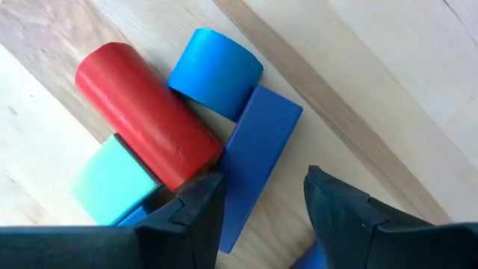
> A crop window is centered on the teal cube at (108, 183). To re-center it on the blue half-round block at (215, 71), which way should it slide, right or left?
Right.
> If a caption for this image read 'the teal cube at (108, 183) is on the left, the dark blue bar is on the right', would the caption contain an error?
No.
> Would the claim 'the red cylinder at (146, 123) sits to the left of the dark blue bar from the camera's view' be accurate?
Yes.
